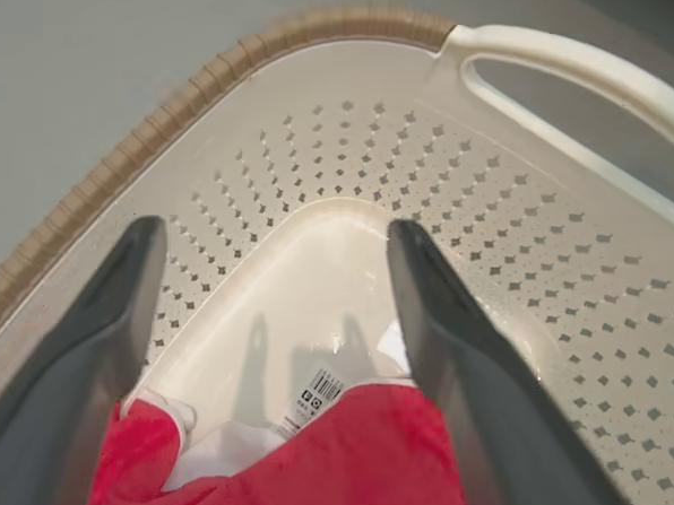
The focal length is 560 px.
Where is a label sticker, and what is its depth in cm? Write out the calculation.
Position in the image: (312, 394)
Edge pixels: (283, 436), (335, 374)
Apparent size = sqrt((335 - 283)^2 + (436 - 374)^2) = 81 px
Real size ≈ 4.2 cm
Depth = focal length * real size / apparent size = 560 * 4.2 / 81 = 29.0 cm
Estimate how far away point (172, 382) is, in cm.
28.8
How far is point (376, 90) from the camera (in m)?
0.219
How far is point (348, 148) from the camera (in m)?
0.259
